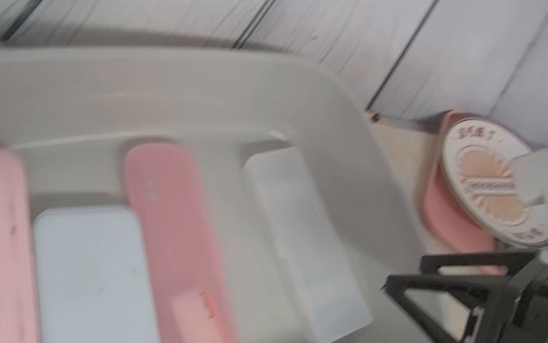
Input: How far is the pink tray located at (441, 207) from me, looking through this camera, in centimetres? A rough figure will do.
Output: 59
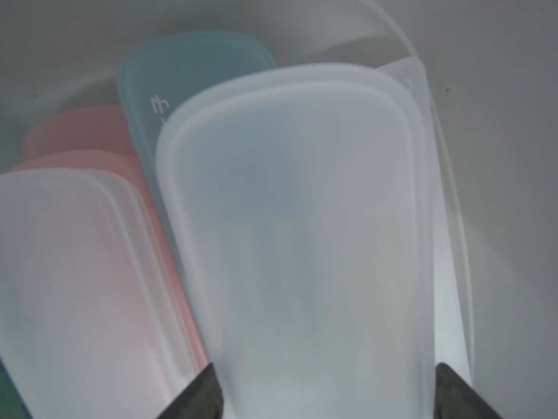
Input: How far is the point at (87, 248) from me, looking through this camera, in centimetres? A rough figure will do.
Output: 14
